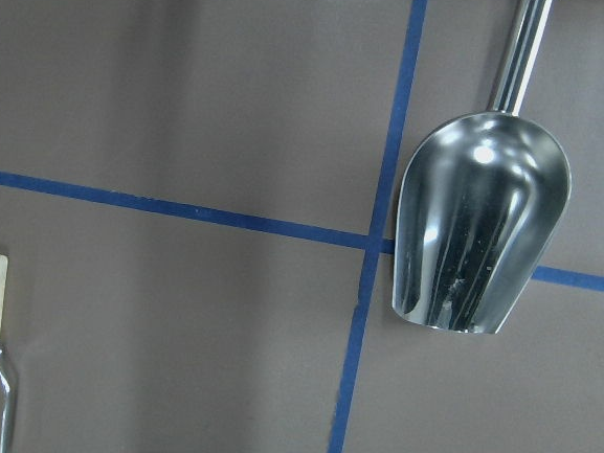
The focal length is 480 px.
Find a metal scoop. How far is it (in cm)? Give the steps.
Location: (486, 185)
Edges: (454, 119), (569, 177)
Size in the image = √((569 - 454)² + (177 - 119)²) = 129 px
Physical size ≈ 7.6 cm
Distance from the camera = focal length · physical size / size in the image = 480 · 7.6 / 129 = 28.3 cm
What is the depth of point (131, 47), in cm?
34.6
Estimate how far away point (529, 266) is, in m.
0.300
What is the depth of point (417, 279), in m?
0.315
